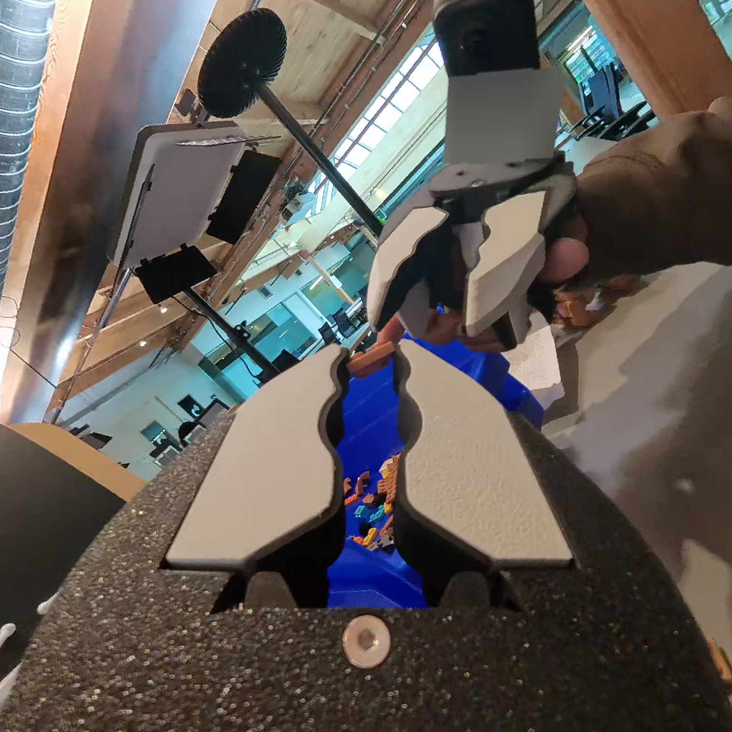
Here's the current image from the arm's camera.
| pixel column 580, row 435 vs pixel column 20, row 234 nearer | pixel column 580, row 435 |
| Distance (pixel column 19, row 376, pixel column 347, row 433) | 202.6 in |
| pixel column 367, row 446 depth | 17.6 in |
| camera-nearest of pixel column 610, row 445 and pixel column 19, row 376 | pixel column 610, row 445 |
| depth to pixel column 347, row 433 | 17.7 in |
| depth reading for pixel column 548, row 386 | 13.4 in |
